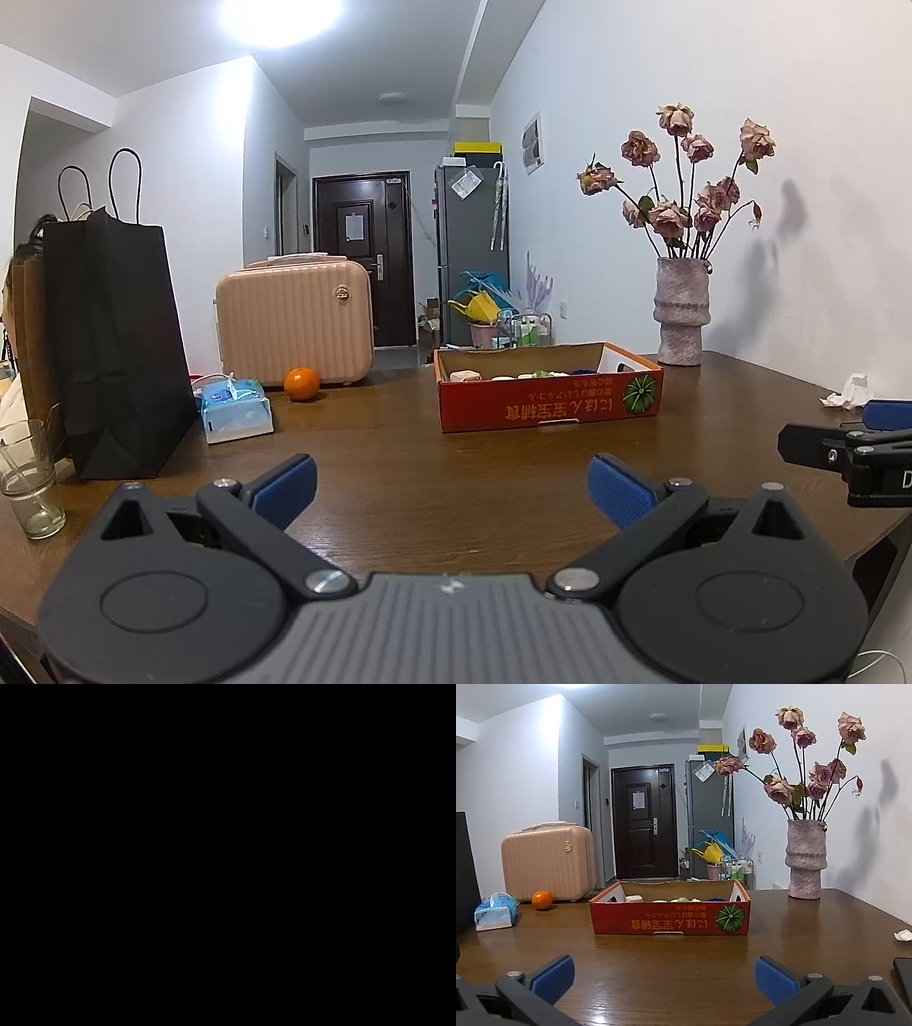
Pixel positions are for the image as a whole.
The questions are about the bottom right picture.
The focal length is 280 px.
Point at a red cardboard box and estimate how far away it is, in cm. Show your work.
Position in the image: (671, 918)
Edges: (589, 906), (751, 908)
Size in pixels = √((751 − 589)² + (908 − 906)²) = 162 px
Real size ≈ 32.3 cm
Distance = focal length × real size ÷ size in pixels = 280 × 32.3 ÷ 162 = 55.8 cm
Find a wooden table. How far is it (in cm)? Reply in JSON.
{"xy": [672, 970], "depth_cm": 41.8}
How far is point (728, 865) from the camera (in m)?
2.257
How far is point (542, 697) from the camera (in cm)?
252.3
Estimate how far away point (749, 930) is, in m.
0.566
